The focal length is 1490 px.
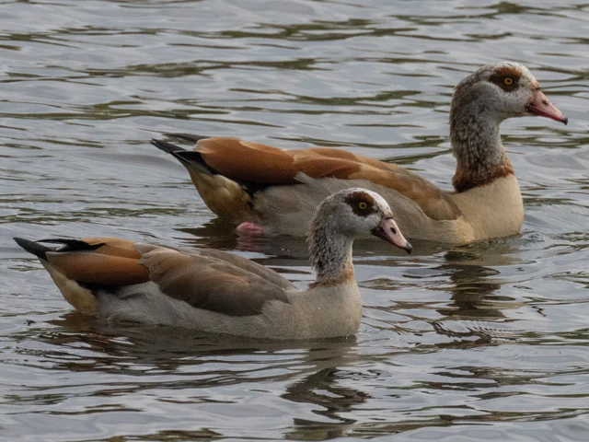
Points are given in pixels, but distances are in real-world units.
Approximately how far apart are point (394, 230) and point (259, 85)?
24.2 feet

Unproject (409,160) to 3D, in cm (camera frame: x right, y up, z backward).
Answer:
(126, 66, -1625)

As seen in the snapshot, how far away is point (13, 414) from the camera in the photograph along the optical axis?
28.7 ft

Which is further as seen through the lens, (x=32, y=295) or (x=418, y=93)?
(x=418, y=93)

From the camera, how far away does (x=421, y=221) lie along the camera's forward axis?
1379 centimetres

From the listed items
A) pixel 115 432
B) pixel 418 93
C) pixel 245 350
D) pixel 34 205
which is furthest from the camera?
pixel 418 93

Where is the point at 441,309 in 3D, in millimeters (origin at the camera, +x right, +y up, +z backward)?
(1140, -690, -11570)

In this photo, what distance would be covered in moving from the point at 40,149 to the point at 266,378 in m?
6.62

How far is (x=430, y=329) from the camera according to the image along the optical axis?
11.0 metres

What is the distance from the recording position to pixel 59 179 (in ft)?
48.4

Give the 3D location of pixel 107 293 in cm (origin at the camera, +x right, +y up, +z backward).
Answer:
(-138, -53, -1098)

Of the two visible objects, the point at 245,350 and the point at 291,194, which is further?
the point at 291,194

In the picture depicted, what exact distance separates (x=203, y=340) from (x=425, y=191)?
3931mm

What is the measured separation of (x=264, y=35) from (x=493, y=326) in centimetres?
978

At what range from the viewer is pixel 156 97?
17719mm

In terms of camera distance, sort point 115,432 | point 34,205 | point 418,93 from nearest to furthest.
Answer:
1. point 115,432
2. point 34,205
3. point 418,93

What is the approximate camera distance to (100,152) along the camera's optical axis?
15.8 m

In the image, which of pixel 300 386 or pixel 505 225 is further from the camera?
pixel 505 225

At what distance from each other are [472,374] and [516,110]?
16.4 ft

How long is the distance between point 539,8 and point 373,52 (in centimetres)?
343

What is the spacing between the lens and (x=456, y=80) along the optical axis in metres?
18.8

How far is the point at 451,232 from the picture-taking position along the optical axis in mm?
13852

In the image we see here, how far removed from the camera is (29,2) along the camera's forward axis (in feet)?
68.2
